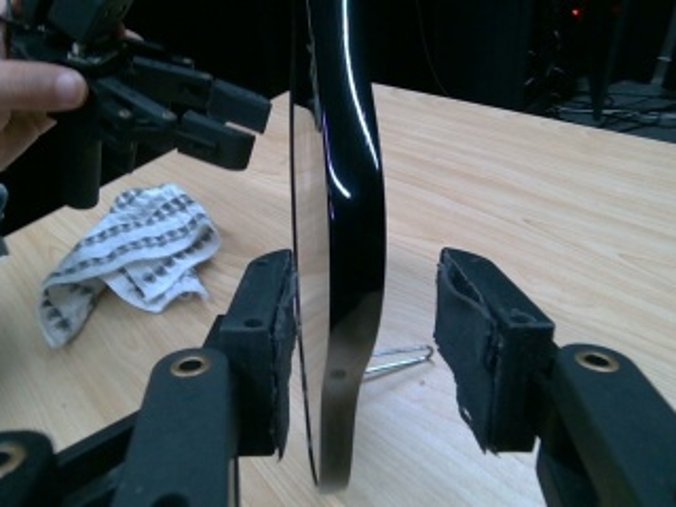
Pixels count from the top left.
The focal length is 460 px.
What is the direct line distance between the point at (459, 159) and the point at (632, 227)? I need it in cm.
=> Roughly 17.2 centimeters.
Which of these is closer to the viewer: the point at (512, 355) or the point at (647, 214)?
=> The point at (512, 355).
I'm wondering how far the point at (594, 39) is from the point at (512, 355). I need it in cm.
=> Roughly 192.7 centimeters.
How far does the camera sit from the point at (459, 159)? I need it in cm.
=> Roughly 47.6 centimeters.
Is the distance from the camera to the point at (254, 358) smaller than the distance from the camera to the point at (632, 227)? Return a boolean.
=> True
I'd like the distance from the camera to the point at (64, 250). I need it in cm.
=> Roughly 44.8 centimeters.
